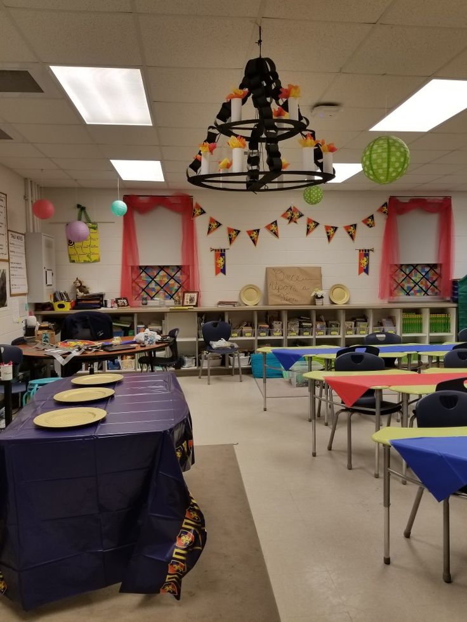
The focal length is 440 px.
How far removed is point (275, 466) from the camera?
3512 mm

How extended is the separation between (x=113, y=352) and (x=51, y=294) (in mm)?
2788

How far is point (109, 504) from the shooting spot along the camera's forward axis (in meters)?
2.05

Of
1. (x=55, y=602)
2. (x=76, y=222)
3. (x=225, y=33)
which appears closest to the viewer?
(x=55, y=602)

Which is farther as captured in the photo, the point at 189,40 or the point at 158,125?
the point at 158,125

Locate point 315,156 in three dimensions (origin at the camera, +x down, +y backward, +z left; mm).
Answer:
(-972, -2752, -516)

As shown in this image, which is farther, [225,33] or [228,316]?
[228,316]

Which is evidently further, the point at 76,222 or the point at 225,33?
the point at 76,222

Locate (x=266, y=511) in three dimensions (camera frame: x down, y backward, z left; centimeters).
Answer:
(131, -286, -21)

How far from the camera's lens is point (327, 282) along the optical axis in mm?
7398

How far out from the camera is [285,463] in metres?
3.58

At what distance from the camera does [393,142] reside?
9.91 ft

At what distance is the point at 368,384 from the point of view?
3.13 m

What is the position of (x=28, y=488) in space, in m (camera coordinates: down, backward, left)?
(0.80, -1.96, 0.92)

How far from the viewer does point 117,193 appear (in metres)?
6.89

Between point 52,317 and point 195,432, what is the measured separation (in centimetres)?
349

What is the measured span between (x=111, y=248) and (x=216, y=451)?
426cm

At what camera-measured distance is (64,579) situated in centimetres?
203

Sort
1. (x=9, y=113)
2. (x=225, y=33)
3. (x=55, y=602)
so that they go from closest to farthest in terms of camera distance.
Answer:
1. (x=55, y=602)
2. (x=225, y=33)
3. (x=9, y=113)

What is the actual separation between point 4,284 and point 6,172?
147cm

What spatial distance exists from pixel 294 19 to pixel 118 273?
16.8 feet

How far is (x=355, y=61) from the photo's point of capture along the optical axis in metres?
3.03

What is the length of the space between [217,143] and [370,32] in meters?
2.21
